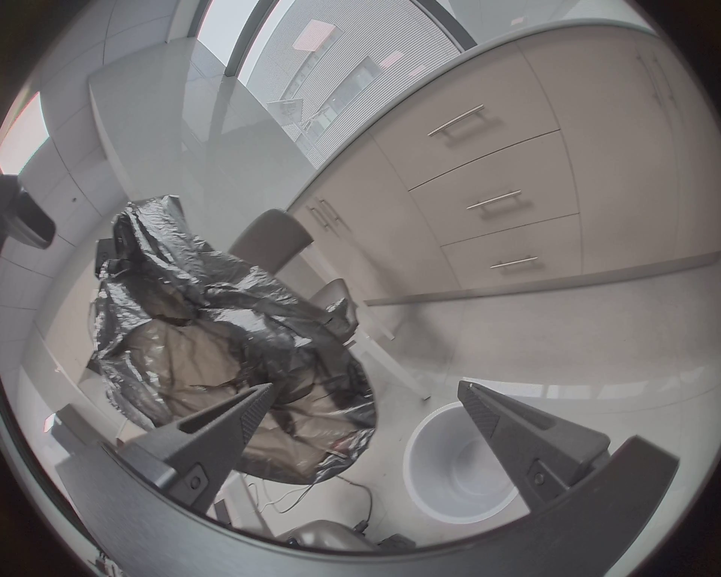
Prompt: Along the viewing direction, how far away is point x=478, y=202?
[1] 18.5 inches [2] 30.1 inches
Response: [1] 18.5 inches

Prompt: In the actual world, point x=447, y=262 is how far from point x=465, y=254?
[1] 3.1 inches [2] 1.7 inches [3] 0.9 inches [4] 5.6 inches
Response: [1] 3.1 inches

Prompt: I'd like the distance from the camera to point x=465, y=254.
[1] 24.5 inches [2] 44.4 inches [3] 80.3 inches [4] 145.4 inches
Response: [1] 24.5 inches

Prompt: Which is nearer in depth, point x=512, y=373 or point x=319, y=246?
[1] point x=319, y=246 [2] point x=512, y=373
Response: [2] point x=512, y=373

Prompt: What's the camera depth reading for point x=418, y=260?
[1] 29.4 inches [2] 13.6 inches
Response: [1] 29.4 inches

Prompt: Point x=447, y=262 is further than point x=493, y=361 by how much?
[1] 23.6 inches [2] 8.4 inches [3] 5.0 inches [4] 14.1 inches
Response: [3] 5.0 inches

